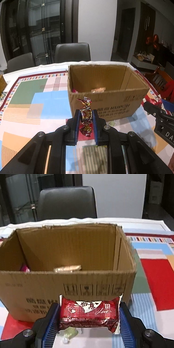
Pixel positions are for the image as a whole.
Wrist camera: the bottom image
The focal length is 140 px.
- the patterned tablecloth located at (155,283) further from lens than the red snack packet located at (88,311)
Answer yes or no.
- Yes
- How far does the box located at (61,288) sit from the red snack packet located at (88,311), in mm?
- Close to 92 millimetres.
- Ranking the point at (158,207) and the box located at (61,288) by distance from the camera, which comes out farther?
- The point at (158,207), it's more distant.
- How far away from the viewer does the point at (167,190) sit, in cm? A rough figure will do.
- The point at (167,190) sits about 258 centimetres away.
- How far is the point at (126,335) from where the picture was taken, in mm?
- 81 millimetres from the camera.
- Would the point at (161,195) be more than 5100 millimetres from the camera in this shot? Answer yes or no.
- No
